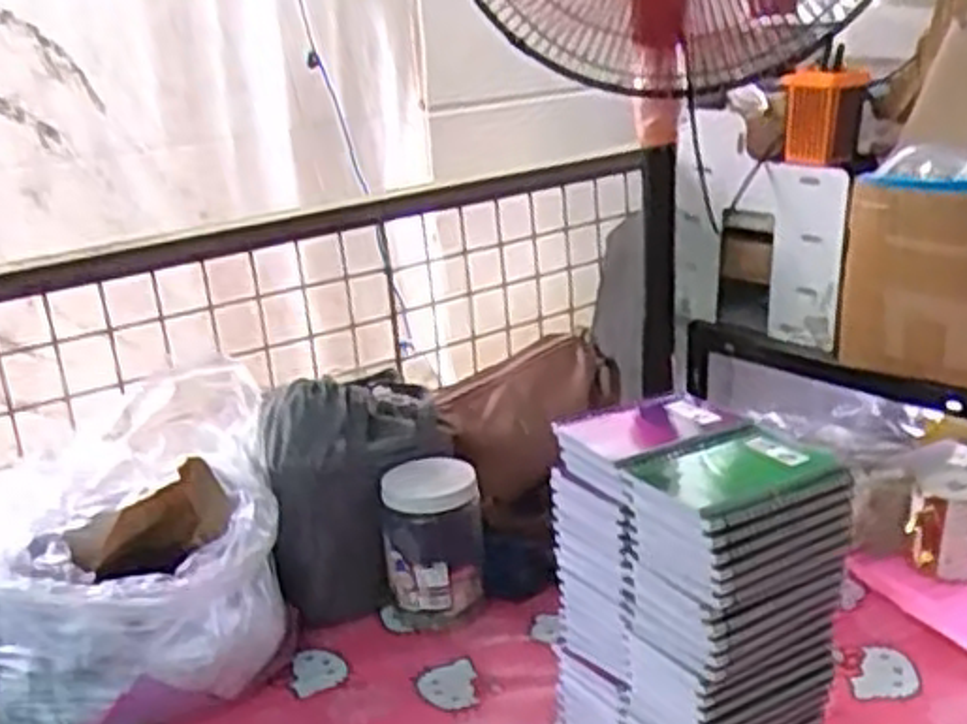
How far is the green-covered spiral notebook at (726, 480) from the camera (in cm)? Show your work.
Opposite edges: (642, 507), (828, 452)
True span ≈ 13.8 cm
Apparent span = √((828 − 642)² + (507 − 452)²) = 194 px
Focal length ≈ 1090 px
Distance = focal length × true span ÷ apparent span = 1090 × 13.8 ÷ 194 = 77.5 cm
